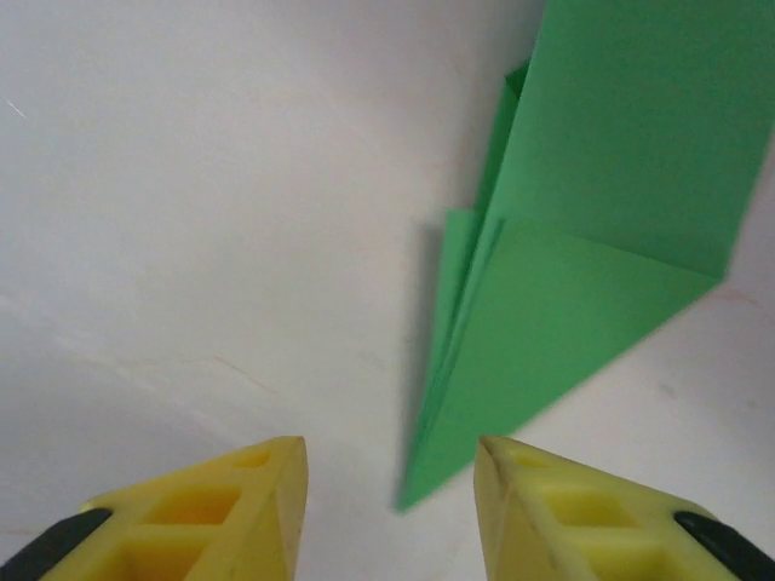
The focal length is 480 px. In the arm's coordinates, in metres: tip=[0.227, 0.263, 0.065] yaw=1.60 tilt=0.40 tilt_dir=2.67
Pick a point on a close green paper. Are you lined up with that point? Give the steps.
Close green paper: at (638, 138)
Spot straight below the gripper: (357, 382)
Offset right in the picture ≈ 0.089 m
Offset up in the picture ≈ 0.075 m
Picture right, in the arm's axes = (cos(yaw), sin(yaw)) = (cos(1.60), sin(1.60)) = (-0.029, 1.000)
Picture up, in the arm's axes = (-sin(yaw), cos(yaw)) = (-1.000, -0.029)
Move = offset right * picture right + offset up * picture up = 0.089 * (-0.029, 1.000) + 0.075 * (-1.000, -0.029) = (-0.078, 0.087) m
Target = tip + move = (0.227, 0.263) + (-0.078, 0.087) = (0.149, 0.350) m
Distance to move = sqrt((-0.078)^2 + 0.087^2) = 0.117 m
Lined up (within 0.02 m)? 0.117 >= 0.02, so no
